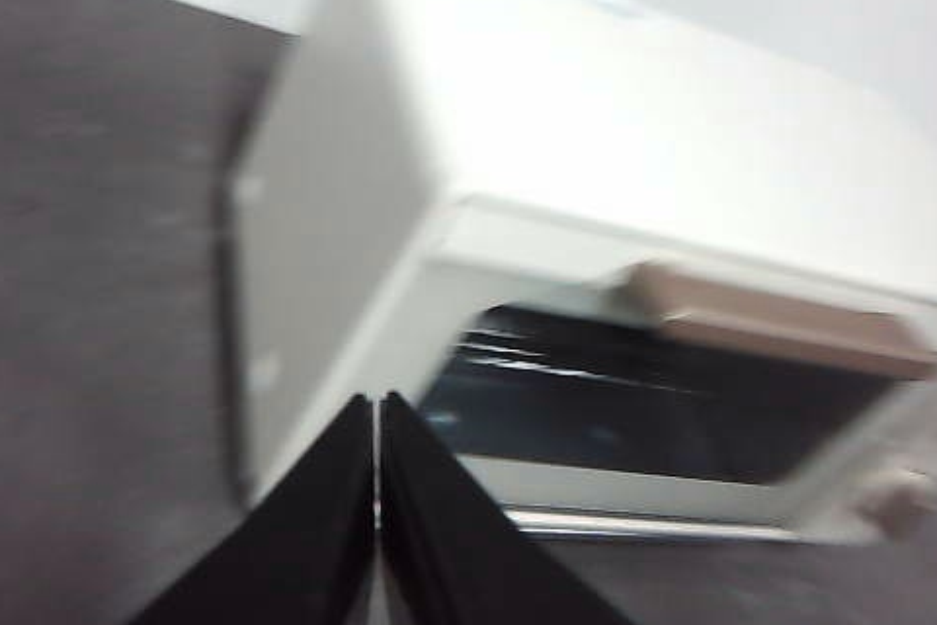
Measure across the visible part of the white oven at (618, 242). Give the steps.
Physical span ≈ 26.3 cm
Opposite edges: (584, 530), (646, 10)
Span in the image = √((646 − 584)² + (530 − 10)²) = 524 px
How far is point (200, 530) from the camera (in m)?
0.375
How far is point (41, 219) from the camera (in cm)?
47.4
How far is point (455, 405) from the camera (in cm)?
35.2
